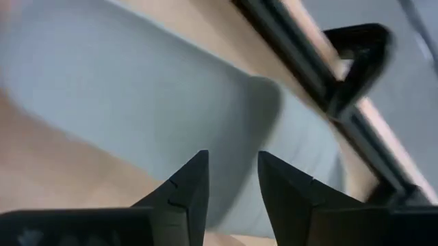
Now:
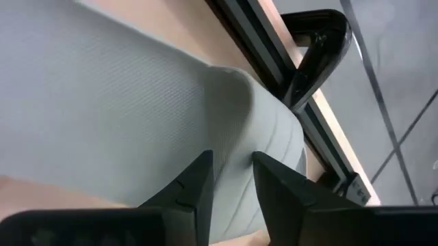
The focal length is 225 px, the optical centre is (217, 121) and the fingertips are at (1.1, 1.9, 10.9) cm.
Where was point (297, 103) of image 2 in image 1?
[339, 112]
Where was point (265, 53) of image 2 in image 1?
[308, 67]
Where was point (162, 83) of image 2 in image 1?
[208, 90]
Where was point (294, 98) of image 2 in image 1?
[339, 107]
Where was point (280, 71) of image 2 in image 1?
[322, 82]
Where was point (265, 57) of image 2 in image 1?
[306, 69]
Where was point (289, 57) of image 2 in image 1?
[331, 68]
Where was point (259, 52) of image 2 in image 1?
[302, 66]
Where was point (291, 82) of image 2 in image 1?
[334, 92]
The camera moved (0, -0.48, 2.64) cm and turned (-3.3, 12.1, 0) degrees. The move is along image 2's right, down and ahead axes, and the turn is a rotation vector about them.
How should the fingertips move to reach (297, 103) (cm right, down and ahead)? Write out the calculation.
Match in image 1: (339, 112)
Lens distortion: small, but the shift is too small to rely on once the turn is undone
Depth by eye: about 16.4 cm
Right of the camera = (x - centre x) * depth / focal length = (297 - 217) * 16.4 / 225 = 5.8 cm
Down from the camera = (y - centre y) * depth / focal length = (103 - 121) * 16.4 / 225 = -1.3 cm
Offset = (right, down, depth) - fingertips = (5.8, -1.3, 16.4) - (1.1, 1.9, 10.9) = (4.7, -3.2, 5.5) cm
Between the fingers? no
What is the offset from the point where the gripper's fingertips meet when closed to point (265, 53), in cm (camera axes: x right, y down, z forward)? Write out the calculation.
Match in image 1: (308, 67)
Lens distortion: small
Without the rotation = (308, 67) rotated by (3.3, -12.1, 0) degrees = (257, 57)
Parallax in x = 257 - 265 = -8 px, too small to triangulate
Depth by eye: about 15.3 cm
Right of the camera = (x - centre x) * depth / focal length = (265 - 217) * 15.3 / 225 = 3.3 cm
Down from the camera = (y - centre y) * depth / focal length = (53 - 121) * 15.3 / 225 = -4.6 cm
Offset = (right, down, depth) - fingertips = (3.3, -4.6, 15.3) - (1.1, 1.9, 10.9) = (2.2, -6.5, 4.4) cm
Between the fingers? no
